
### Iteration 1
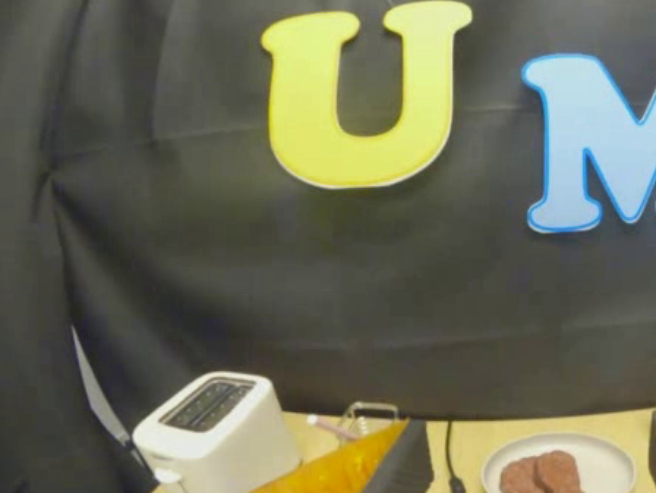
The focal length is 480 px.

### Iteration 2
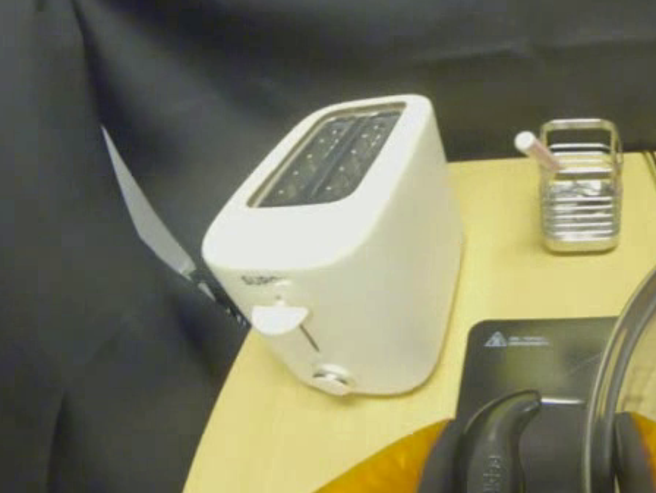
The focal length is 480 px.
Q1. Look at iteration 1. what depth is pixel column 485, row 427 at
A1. about 70.9 centimetres

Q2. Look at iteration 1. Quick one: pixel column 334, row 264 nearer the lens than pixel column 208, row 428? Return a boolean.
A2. false

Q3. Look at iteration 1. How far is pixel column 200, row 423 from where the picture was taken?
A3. about 58.2 centimetres

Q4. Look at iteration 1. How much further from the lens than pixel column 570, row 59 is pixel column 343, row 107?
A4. about 14.3 centimetres

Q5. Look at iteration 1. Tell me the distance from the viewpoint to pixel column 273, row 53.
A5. about 78.0 centimetres

